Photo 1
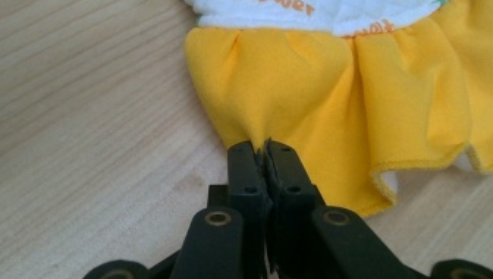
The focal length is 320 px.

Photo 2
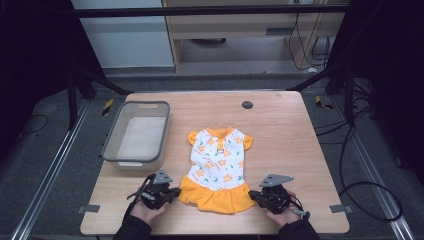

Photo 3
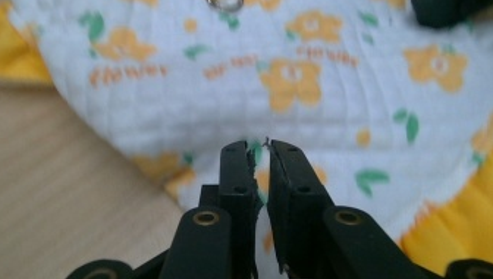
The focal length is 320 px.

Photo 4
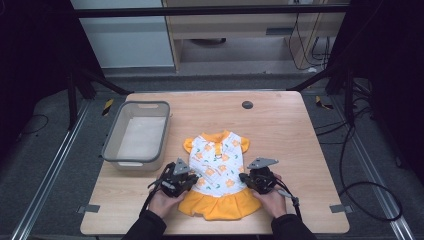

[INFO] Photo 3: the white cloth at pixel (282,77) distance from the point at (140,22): 74 millimeters
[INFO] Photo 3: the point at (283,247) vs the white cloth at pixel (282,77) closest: The point at (283,247)
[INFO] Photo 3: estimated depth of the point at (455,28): 177 millimeters
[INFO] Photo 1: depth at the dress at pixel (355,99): 116 millimeters
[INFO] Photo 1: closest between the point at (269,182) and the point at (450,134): The point at (269,182)
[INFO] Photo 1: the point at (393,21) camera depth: 140 millimeters
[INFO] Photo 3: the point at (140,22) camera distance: 154 millimeters
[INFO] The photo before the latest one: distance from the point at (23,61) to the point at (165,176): 93 millimeters
